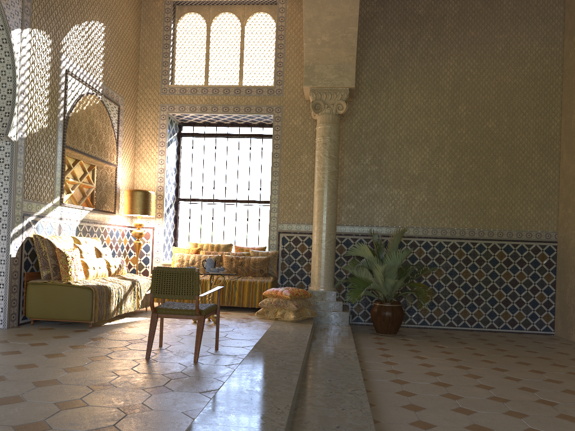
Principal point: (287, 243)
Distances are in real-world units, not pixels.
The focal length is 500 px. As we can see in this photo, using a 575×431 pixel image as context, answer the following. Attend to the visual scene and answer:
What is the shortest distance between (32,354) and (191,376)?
2.33 meters

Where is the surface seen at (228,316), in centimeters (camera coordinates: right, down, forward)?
(-127, 157, 1063)

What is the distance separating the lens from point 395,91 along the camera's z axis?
1263 cm

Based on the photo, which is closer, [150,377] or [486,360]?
[150,377]

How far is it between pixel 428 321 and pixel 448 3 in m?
8.05

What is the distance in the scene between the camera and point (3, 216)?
27.0 ft

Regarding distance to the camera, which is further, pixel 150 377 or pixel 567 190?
pixel 567 190

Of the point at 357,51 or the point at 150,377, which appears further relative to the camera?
the point at 357,51

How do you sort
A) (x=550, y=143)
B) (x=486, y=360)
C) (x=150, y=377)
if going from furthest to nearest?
(x=550, y=143)
(x=486, y=360)
(x=150, y=377)

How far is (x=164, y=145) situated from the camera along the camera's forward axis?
13152 mm

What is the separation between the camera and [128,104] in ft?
41.7

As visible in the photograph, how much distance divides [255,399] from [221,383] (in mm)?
659

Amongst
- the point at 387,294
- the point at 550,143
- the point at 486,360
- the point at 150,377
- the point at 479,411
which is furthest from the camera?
the point at 550,143

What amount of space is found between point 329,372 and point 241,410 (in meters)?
2.54

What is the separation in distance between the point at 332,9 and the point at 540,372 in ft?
27.3

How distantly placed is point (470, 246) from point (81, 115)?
31.2 feet

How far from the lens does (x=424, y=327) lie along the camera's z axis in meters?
12.5

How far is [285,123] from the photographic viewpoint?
12879 mm

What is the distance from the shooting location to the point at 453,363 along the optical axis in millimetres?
8600

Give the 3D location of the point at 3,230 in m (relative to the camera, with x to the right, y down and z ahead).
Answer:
(-4.70, -0.21, 8.22)

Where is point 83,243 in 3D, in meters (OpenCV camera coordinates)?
(-4.16, 0.01, 10.17)

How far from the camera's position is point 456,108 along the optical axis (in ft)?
41.0

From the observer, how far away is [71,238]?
9.77m
